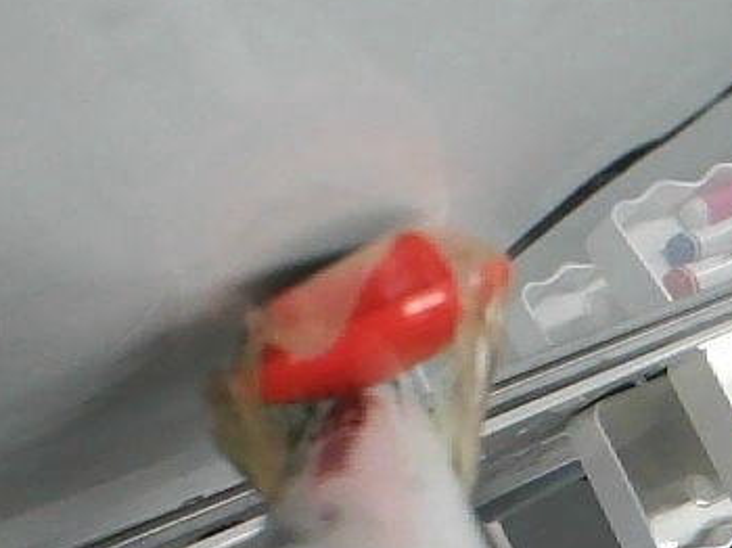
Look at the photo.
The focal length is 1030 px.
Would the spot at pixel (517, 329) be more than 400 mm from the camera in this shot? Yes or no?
no
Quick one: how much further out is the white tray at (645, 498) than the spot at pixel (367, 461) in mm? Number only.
434
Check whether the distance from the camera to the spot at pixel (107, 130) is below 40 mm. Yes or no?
no
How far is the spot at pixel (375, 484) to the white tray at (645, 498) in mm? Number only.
468
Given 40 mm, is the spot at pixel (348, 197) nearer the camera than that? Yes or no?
no
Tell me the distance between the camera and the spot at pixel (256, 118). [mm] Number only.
77
